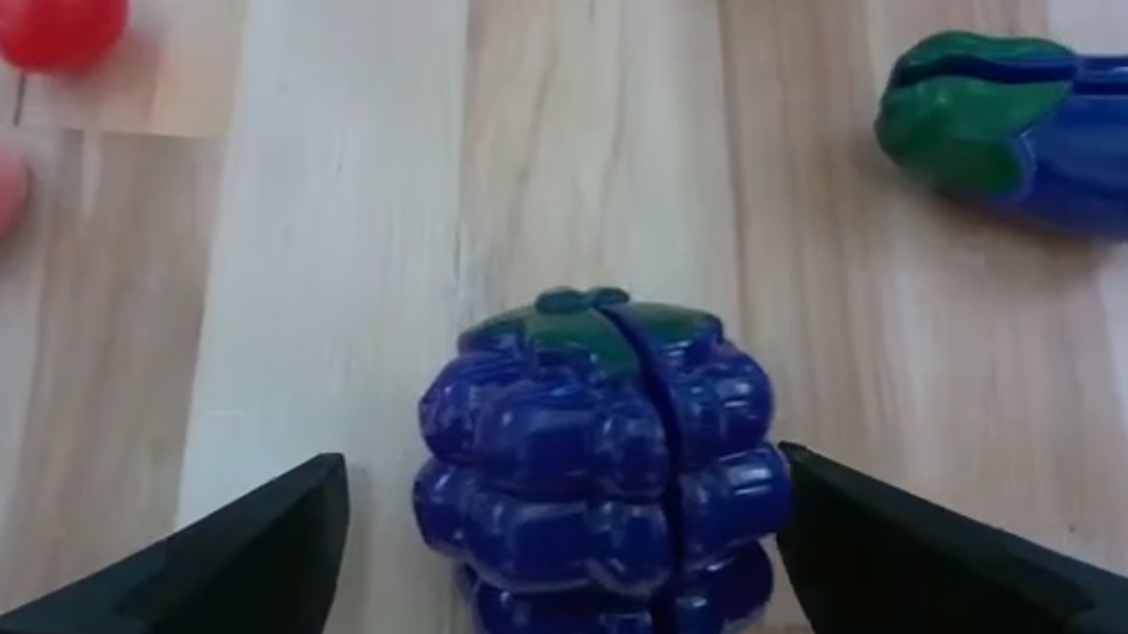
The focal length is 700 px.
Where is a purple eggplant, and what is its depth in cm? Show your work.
Location: (1032, 139)
Opposite edges: (1019, 218), (1039, 40)
Apparent size = sqrt((1039 - 1019)**2 + (218 - 40)**2) = 179 px
Physical size ~ 3.1 cm
Depth = focal length * physical size / apparent size = 700 * 3.1 / 179 = 12.1 cm
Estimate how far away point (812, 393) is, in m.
0.13
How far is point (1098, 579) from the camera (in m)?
0.06
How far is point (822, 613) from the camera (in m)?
0.09
